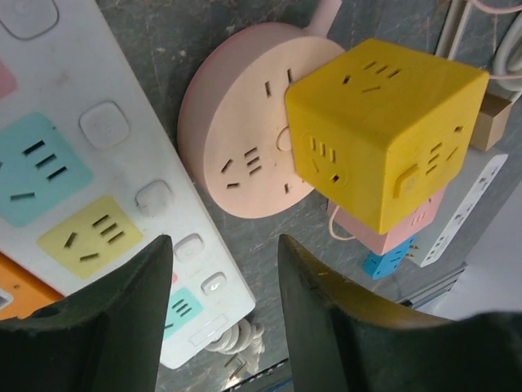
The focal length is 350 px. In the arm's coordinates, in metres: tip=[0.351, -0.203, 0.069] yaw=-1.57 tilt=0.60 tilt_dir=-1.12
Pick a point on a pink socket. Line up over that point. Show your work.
Pink socket: pixel (236, 155)
Where the gripper would land: (191, 204)
Error right in the image: about 0.026 m
Error up in the image: about 0.019 m
Image right, in the arm's axes = (cos(yaw), sin(yaw)) = (cos(-1.57), sin(-1.57)) = (0.001, -1.000)
Image up, in the arm's axes = (-sin(yaw), cos(yaw)) = (1.000, 0.001)
Move = error right * image right + error up * image up = 0.026 * (0.001, -1.000) + 0.019 * (1.000, 0.001) = (0.019, -0.026) m
Goal = tip + move = (0.351, -0.203) + (0.019, -0.026) = (0.370, -0.229) m
Length of the move = sqrt(0.019^2 + (-0.026)^2) = 0.032 m
Lined up already (within 0.02 m)? 0.032 >= 0.02, so no
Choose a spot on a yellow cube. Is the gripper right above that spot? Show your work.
Yellow cube: pixel (382, 122)
Where the gripper would land: (191, 204)
Error right in the image: about 0.058 m
Error up in the image: about 0.048 m
Image right, in the arm's axes = (cos(yaw), sin(yaw)) = (cos(-1.57), sin(-1.57)) = (0.001, -1.000)
Image up, in the arm's axes = (-sin(yaw), cos(yaw)) = (1.000, 0.001)
Move = error right * image right + error up * image up = 0.058 * (0.001, -1.000) + 0.048 * (1.000, 0.001) = (0.048, -0.058) m
Goal = tip + move = (0.351, -0.203) + (0.048, -0.058) = (0.399, -0.261) m
Length of the move = sqrt(0.048^2 + (-0.058)^2) = 0.075 m
Lined up (within 0.02 m)? 0.075 >= 0.02, so no
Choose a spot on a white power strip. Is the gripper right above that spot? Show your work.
White power strip: pixel (121, 155)
Where the gripper would land: (191, 204)
Error right in the image: about -0.028 m
Error up in the image: about 0.037 m
Image right, in the arm's axes = (cos(yaw), sin(yaw)) = (cos(-1.57), sin(-1.57)) = (0.001, -1.000)
Image up, in the arm's axes = (-sin(yaw), cos(yaw)) = (1.000, 0.001)
Move = error right * image right + error up * image up = -0.028 * (0.001, -1.000) + 0.037 * (1.000, 0.001) = (0.037, 0.028) m
Goal = tip + move = (0.351, -0.203) + (0.037, 0.028) = (0.388, -0.175) m
Length of the move = sqrt(0.037^2 + 0.028^2) = 0.046 m
Lined up (within 0.02 m)? 0.046 >= 0.02, so no
